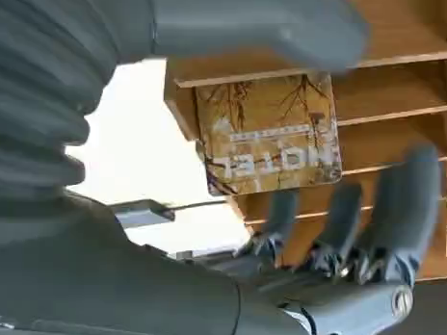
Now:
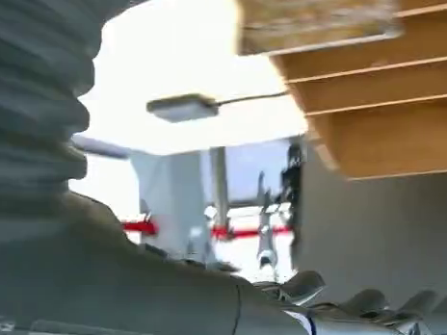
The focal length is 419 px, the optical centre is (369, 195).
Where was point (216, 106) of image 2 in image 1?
[171, 211]
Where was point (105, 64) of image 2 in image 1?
hidden
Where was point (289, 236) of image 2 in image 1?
out of view
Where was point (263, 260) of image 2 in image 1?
out of view
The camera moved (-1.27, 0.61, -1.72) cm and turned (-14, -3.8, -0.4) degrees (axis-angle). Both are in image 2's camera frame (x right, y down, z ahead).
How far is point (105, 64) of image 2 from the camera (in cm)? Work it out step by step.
Same point in image 1: hidden, so can't triangulate
Depth ≈ 38.5 cm
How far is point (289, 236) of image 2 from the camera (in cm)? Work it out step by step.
Same point in image 1: out of view, so can't triangulate
Depth ≈ 246.8 cm
